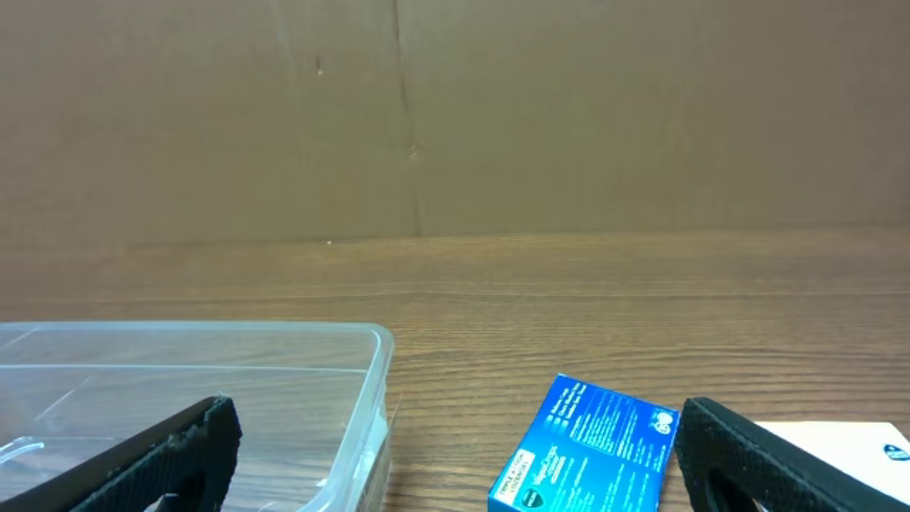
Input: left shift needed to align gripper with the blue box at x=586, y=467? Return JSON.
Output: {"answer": false}
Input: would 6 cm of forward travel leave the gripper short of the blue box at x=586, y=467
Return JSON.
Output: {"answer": true}
